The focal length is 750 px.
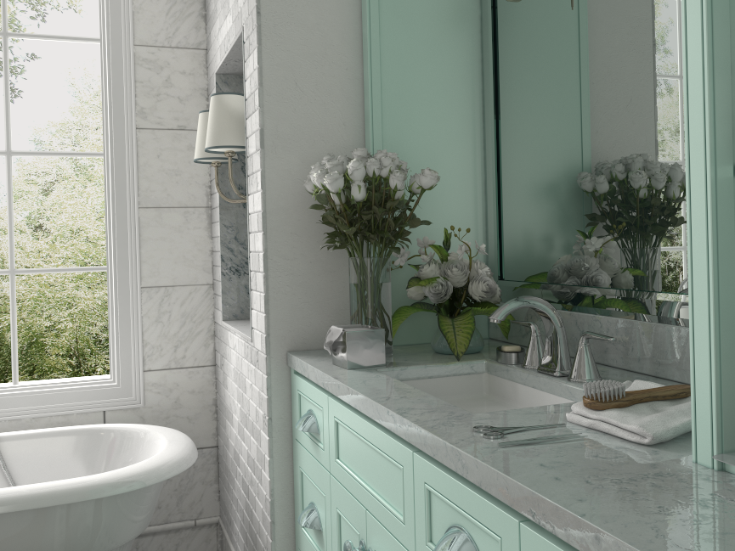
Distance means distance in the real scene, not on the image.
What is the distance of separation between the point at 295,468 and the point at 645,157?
1.44m

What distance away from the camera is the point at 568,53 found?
7.04 feet

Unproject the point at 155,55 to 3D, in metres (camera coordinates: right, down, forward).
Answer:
(-0.98, -1.02, 3.47)

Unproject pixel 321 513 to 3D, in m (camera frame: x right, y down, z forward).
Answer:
(-0.13, 0.68, 2.19)

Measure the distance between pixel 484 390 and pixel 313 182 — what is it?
808 mm

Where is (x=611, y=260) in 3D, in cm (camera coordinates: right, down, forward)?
(65, -4, 201)

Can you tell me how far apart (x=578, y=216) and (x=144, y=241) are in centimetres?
211

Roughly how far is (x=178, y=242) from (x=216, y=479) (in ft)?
3.73

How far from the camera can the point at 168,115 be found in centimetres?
350

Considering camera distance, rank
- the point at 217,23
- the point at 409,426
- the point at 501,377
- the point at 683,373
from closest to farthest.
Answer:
the point at 409,426, the point at 683,373, the point at 501,377, the point at 217,23

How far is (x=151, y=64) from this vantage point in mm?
3464

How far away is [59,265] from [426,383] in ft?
22.6

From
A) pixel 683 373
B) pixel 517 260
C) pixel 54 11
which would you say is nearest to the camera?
pixel 683 373

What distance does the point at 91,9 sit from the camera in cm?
811

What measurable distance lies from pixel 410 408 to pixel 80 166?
7.42 meters

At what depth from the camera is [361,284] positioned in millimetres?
2271

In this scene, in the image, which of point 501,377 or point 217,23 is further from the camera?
point 217,23

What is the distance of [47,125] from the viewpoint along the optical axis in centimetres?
801

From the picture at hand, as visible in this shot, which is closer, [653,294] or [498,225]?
[653,294]

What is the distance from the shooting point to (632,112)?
6.22 ft

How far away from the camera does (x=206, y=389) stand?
360cm

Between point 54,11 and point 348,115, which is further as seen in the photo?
point 54,11

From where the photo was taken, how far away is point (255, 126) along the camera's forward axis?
98.0 inches
